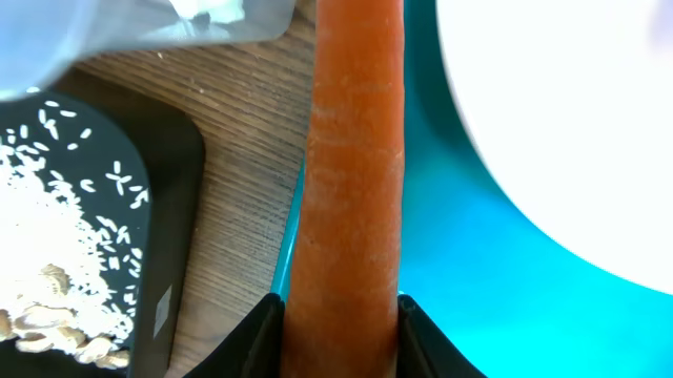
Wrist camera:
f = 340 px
How far off is the point at (130, 217) from whoever took this picture? Answer in inches. -> about 6.3 inches
Looking at this photo, is the point at (93, 344) farther from the camera than the point at (411, 184)? True or false? -> true
The point at (644, 328) is less than 3 inches from camera, true? True or false? -> false
